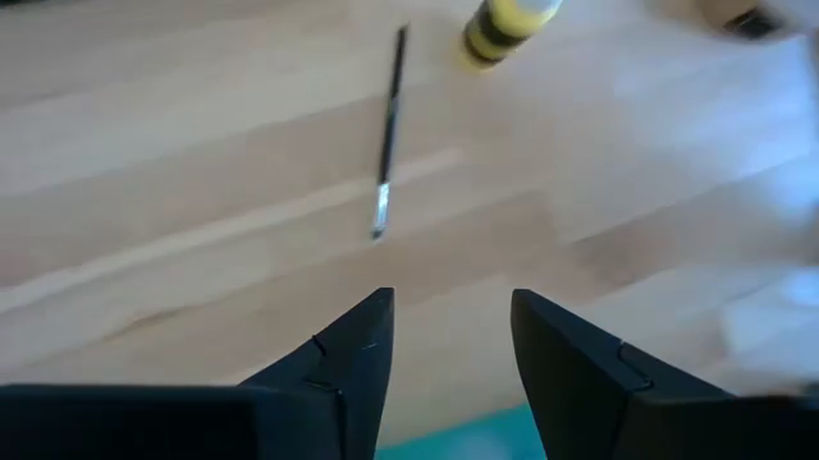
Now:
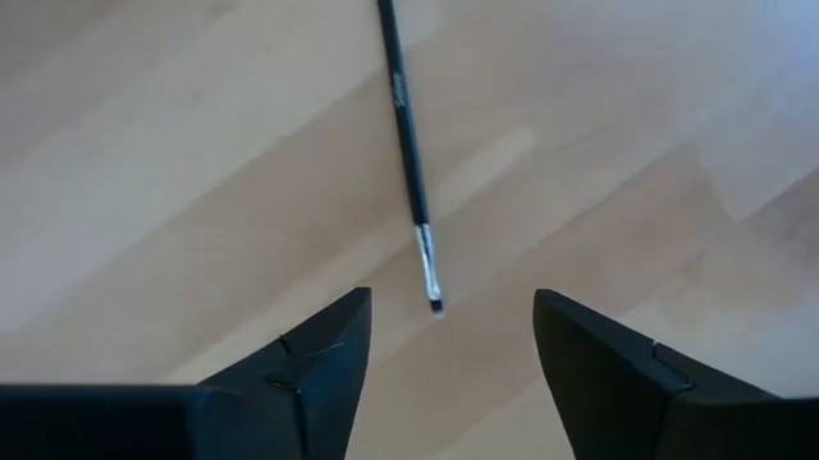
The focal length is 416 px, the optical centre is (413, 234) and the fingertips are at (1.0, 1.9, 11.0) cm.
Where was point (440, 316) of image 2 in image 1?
[378, 241]
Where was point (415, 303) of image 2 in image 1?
[361, 231]
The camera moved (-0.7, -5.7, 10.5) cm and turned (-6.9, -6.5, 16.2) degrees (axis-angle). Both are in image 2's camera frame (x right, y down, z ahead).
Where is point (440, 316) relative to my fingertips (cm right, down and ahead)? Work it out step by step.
Same point in image 1: (378, 241)
Lens distortion: small
With the camera's turn undone = (378, 241) rotated by (6.9, 6.5, -16.2) degrees = (421, 194)
Parallax in y = 194 − 316 = -122 px
Pixels from centre = 194 − 234 = -40 px
Depth = (focal length × move down − pixels from centre × move ahead) ÷ parallax = (416 × (-5.7) − (-40) × 10.5) ÷ (-122) = (-2371.2 − (-420)) ÷ (-122) = -1951.2 ÷ (-122) = 16.0 cm
Right of the camera = (x − centre x) × depth ÷ focal length = (440 − 413) × 16.0 ÷ 416 = 1.0 cm
Down from the camera = (y − centre y) × depth ÷ focal length = (316 − 234) × 16.0 ÷ 416 = 3.2 cm
Offset = (right, down, depth) − fingertips = (1.0, 3.2, 16.0) − (1.0, 1.9, 11.0) = (0.0, 1.3, 5.0) cm
Between the fingers? no
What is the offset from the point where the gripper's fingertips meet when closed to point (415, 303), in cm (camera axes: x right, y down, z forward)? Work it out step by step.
Same point in image 1: (361, 231)
Lens distortion: small
With the camera's turn undone = (361, 231) rotated by (6.9, 6.5, -16.2) degrees = (402, 189)
Parallax in y = 189 − 303 = -114 px
Pixels from centre = 189 − 234 = -45 px
Depth = (focal length × move down − pixels from centre × move ahead) ÷ parallax = (416 × (-5.7) − (-45) × 10.5) ÷ (-114) = (-2371.2 − (-472.5)) ÷ (-114) = -1898.7 ÷ (-114) = 16.7 cm
Right of the camera = (x − centre x) × depth ÷ focal length = (415 − 413) × 16.7 ÷ 416 = 0.1 cm
Down from the camera = (y − centre y) × depth ÷ focal length = (303 − 234) × 16.7 ÷ 416 = 2.8 cm
Offset = (right, down, depth) − fingertips = (0.1, 2.8, 16.7) − (1.0, 1.9, 11.0) = (-0.9, 0.9, 5.7) cm
Between the fingers? no
